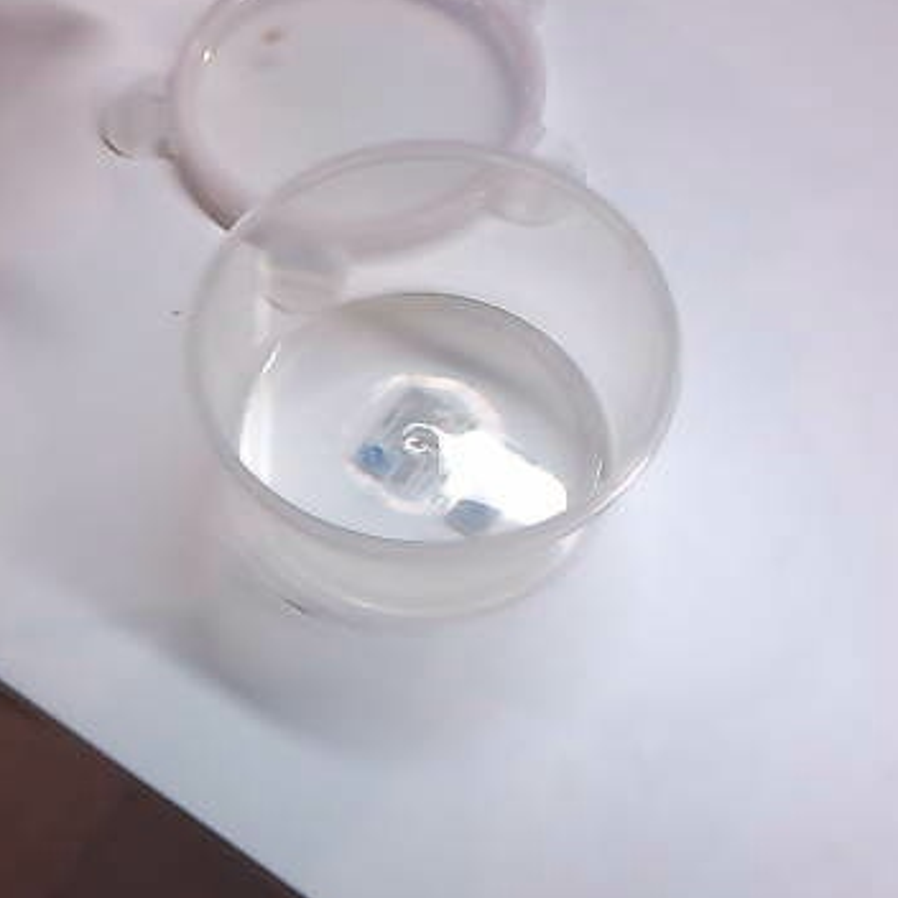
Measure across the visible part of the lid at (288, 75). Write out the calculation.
Physical size ≈ 19.6 cm
Endpoints: (104, 121), (535, 14)
Apparent size = √((535 − 104)² + (121 − 14)²) = 444 px
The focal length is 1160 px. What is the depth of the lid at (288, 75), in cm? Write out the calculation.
Depth = focal length × physical size ÷ apparent size = 1160 × 19.6 ÷ 444 = 51.2 cm
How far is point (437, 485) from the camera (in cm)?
42.7
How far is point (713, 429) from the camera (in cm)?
43.1
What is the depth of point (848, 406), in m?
0.431
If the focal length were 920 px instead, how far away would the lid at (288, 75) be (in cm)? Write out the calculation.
Depth = focal length × physical size ÷ apparent size = 920 × 19.6 ÷ 444 = 40.6 cm
